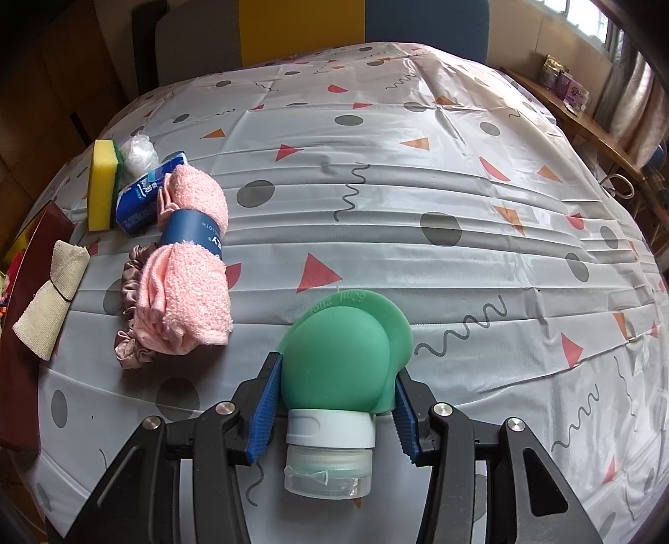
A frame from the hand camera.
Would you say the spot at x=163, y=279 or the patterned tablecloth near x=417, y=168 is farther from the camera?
patterned tablecloth near x=417, y=168

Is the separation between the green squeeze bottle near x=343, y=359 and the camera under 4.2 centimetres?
No.

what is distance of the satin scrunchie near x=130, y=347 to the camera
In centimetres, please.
10.7

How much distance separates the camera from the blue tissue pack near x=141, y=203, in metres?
0.153

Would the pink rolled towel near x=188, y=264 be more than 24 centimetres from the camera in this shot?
No.

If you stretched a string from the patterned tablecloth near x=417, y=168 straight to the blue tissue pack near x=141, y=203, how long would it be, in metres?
0.229

